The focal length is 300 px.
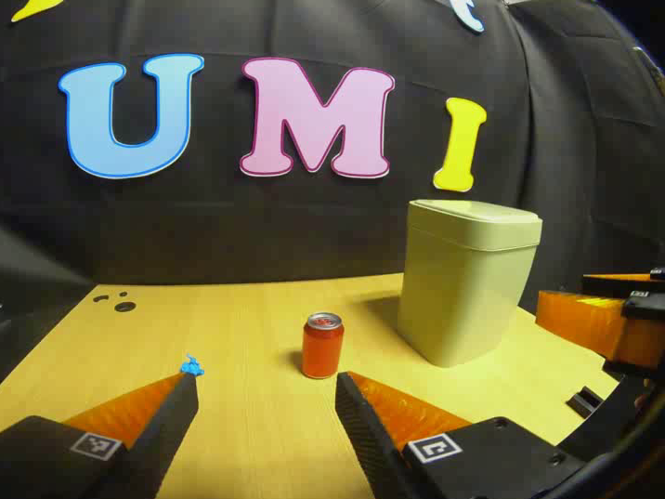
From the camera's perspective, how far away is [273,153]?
0.617 metres

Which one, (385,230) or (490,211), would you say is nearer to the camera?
(490,211)

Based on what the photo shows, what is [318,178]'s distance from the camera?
674 mm

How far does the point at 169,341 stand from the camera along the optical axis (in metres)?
0.460

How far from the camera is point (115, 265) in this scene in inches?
23.67

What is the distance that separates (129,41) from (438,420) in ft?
2.697

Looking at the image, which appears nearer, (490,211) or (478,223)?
(478,223)

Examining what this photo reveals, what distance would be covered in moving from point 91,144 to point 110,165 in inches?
3.12

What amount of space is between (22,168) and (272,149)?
633 millimetres

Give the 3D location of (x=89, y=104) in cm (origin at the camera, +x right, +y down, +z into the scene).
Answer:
(-50.6, -37.4, 41.3)

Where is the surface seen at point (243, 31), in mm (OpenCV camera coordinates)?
(-158, -556, 472)

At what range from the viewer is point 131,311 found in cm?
53.4

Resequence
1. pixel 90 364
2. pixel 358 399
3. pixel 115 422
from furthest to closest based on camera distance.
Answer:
1. pixel 90 364
2. pixel 358 399
3. pixel 115 422

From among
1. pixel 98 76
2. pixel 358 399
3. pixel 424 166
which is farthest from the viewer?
pixel 424 166

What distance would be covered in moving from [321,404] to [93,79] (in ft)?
2.780

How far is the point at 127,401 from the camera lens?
0.092 m

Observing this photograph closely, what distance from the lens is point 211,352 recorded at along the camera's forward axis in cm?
45.6

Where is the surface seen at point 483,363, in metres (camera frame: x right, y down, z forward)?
(0.300, 0.237, 0.475)

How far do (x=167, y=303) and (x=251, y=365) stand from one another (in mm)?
305

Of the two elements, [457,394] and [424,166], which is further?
[424,166]

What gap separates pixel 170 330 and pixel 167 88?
1.916ft

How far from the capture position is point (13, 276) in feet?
1.325

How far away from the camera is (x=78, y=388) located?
274mm
